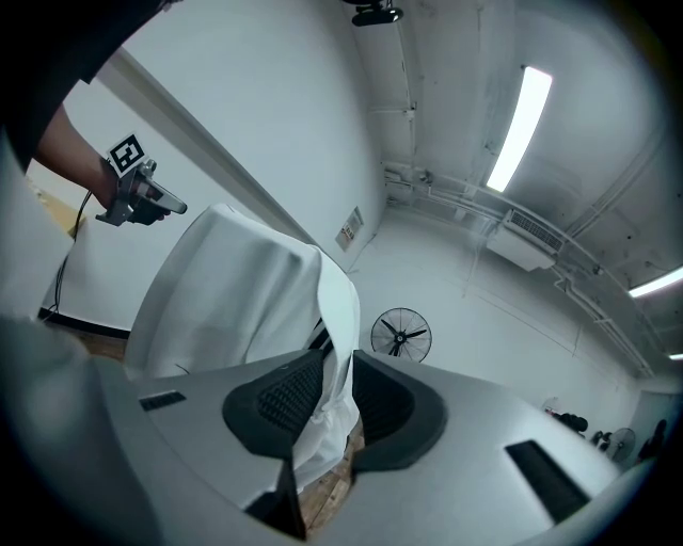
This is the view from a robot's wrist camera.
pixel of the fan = (401, 333)
